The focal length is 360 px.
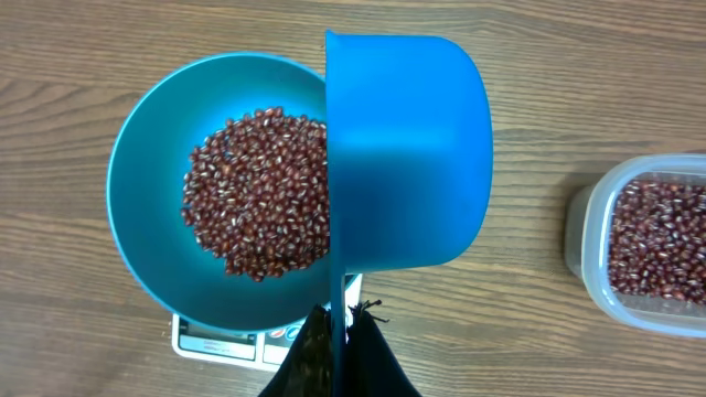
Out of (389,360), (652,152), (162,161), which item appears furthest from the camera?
(652,152)

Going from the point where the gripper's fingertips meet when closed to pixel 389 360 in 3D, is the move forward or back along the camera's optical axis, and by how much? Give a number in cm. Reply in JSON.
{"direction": "back", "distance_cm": 2.9}

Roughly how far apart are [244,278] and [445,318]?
0.566 feet

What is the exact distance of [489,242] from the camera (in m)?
0.307

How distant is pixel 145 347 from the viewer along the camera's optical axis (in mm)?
318

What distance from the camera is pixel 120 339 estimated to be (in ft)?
1.044

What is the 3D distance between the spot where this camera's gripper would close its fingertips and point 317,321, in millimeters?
19

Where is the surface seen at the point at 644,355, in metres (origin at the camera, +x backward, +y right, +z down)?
(-0.303, 0.252, 0.136)

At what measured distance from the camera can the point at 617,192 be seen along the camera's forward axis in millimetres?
230

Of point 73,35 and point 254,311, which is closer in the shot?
point 254,311

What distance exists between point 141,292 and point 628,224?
0.408m

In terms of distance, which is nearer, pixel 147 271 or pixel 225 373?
pixel 147 271

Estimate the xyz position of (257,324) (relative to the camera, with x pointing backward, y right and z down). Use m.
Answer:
(-0.217, -0.056, 0.078)

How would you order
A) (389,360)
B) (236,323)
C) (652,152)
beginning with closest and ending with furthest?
(389,360), (236,323), (652,152)

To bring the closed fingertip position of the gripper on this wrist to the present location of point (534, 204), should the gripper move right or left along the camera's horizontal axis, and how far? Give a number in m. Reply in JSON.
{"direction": "right", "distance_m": 0.158}

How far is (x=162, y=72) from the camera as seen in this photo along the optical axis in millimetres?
315

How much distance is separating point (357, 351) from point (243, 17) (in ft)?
1.054

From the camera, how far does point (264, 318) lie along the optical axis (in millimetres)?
223

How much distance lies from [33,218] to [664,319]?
0.503 metres

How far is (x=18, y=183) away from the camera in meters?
0.320

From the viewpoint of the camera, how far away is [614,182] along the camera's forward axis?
0.231 meters

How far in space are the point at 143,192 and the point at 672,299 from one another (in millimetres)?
397

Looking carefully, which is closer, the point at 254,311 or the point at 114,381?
the point at 254,311

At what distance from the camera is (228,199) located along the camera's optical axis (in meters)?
0.258

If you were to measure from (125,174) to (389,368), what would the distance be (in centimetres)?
22.1

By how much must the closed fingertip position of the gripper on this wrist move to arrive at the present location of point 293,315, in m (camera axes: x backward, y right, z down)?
(-0.122, -0.034, 0.037)

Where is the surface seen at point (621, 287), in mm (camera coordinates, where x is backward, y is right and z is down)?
(-277, 213, 71)
